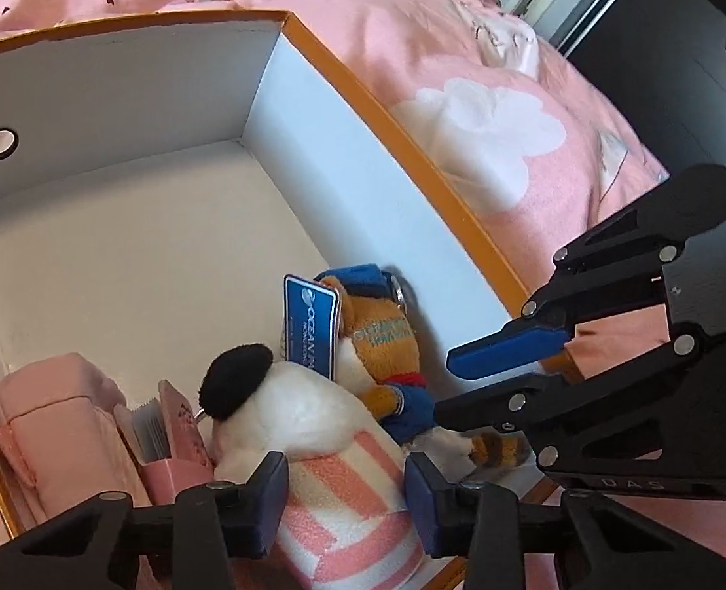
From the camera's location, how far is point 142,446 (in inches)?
6.26

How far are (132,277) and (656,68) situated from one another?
6.633ft

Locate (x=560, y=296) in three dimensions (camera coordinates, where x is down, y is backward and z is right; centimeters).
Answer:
(-0.1, -18.3, 7.8)

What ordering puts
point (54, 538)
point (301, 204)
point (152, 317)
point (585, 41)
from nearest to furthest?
point (54, 538) < point (152, 317) < point (301, 204) < point (585, 41)

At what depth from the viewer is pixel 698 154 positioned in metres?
1.489

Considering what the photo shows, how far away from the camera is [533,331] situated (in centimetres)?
18.2

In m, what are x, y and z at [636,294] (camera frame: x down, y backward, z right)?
(-0.003, -0.164, 0.103)

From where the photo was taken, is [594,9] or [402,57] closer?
[402,57]

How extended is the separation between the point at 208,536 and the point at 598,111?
0.732 meters

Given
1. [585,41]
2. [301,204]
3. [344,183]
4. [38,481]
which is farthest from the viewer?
[585,41]

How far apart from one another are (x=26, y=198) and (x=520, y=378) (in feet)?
0.984

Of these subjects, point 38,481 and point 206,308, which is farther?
point 206,308

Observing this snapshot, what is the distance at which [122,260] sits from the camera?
0.268m

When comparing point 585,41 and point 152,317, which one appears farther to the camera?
point 585,41

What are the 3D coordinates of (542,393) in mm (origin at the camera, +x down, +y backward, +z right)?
(33, -156, 61)

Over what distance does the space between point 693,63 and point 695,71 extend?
0.100ft

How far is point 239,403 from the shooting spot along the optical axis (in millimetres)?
167

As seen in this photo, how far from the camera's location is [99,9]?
0.378m

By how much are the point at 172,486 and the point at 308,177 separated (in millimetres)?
222

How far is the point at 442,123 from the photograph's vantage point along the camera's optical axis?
13.07 inches

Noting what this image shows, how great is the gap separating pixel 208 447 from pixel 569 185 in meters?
0.270

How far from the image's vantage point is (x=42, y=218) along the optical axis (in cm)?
25.6

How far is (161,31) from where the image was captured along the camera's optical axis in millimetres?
235
